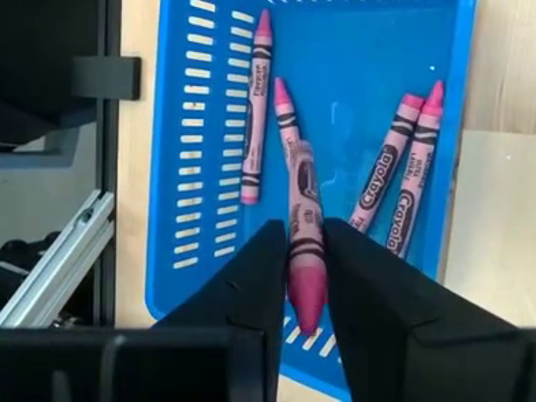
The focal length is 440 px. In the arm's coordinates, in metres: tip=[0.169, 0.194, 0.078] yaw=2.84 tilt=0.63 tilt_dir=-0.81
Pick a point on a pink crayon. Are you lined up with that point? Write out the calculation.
Pink crayon: at (306, 231)
Spot straight below the gripper: (401, 193)
Error right in the image ~ 0.004 m
Error up in the image ~ 0.003 m
Image right, in the arm's axes = (cos(yaw), sin(yaw)) = (cos(2.84), sin(2.84)) = (-0.955, 0.297)
Image up, in the arm's axes = (-sin(yaw), cos(yaw)) = (-0.297, -0.955)
Move = error right * image right + error up * image up = 0.004 * (-0.955, 0.297) + 0.003 * (-0.297, -0.955) = (-0.005, -0.002) m
Target = tip + move = (0.169, 0.194) + (-0.005, -0.002) = (0.164, 0.192) m
Distance to move = sqrt((-0.005)**2 + (-0.002)**2) = 0.005 m
Lined up (within 0.02 m)? 0.005 < 0.02, so yes
